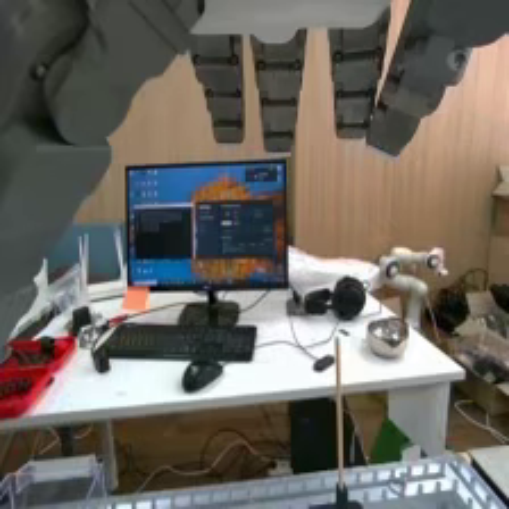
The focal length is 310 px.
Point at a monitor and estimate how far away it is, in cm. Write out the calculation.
Pixel: (207, 226)
Endpoints: (127, 234), (284, 230)
Size in the image = √((284 − 127)² + (234 − 230)²) = 157 px
Physical size ≈ 53.0 cm
Distance = focal length × physical size ÷ size in the image = 310 × 53.0 ÷ 157 = 104.6 cm
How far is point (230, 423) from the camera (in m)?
1.797
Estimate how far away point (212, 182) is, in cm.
103.9
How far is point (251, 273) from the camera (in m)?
1.035
